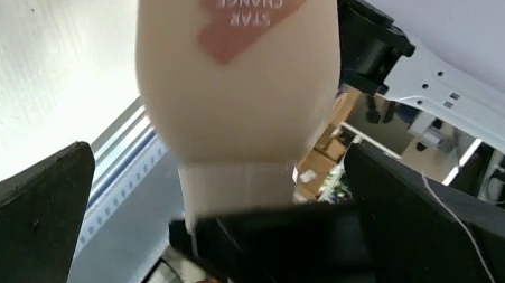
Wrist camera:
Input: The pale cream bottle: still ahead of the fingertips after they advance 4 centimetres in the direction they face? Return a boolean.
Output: False
